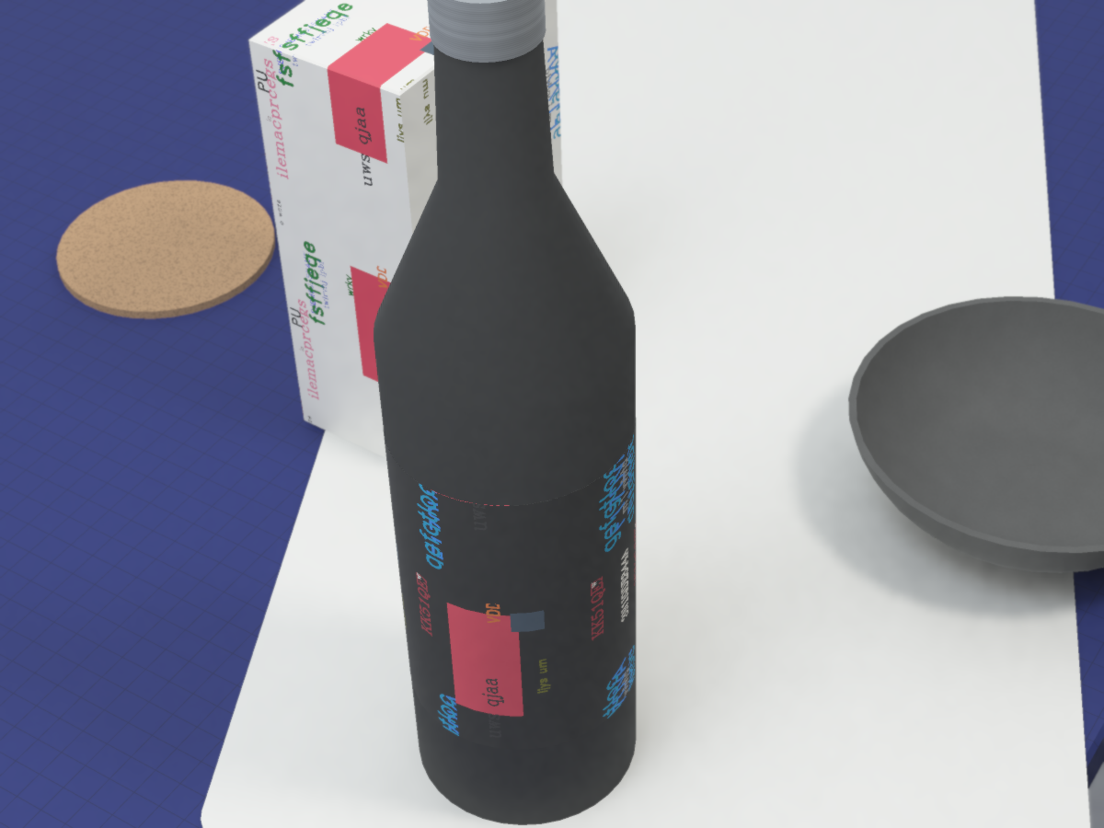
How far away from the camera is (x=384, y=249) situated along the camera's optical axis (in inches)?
29.61

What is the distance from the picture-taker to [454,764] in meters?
0.684

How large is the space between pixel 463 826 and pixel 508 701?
0.217ft

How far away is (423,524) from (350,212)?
0.178 metres

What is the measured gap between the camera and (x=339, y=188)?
746 mm

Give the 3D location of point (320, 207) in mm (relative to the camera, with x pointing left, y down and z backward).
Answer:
(85, -76, -759)

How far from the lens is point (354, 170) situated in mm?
736

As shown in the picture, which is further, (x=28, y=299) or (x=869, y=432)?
(x=28, y=299)

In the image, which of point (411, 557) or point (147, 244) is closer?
point (411, 557)

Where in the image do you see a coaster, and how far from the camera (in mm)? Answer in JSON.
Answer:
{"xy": [166, 249], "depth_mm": 935}

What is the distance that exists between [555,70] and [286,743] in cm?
26.9

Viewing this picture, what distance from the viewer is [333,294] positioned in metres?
0.786

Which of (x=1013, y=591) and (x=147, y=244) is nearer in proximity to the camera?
(x=1013, y=591)

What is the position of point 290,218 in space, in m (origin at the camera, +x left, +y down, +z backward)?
(0.098, -0.073, -0.774)

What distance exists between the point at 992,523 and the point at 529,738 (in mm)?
224

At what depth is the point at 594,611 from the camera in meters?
0.636

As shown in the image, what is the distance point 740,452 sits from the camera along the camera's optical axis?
0.827 metres

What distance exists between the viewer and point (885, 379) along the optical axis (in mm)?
812
